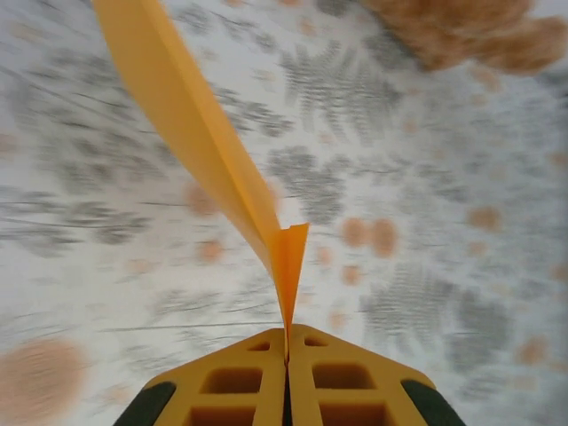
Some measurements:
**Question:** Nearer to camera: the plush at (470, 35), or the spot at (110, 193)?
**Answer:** the spot at (110, 193)

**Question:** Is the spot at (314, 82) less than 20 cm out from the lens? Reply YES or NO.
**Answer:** NO

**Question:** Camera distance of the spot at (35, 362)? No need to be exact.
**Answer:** 19 cm

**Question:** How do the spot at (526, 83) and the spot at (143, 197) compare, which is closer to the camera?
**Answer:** the spot at (143, 197)

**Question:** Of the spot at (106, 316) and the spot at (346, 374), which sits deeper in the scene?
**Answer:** the spot at (106, 316)

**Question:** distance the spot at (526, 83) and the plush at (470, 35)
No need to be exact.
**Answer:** 35 cm

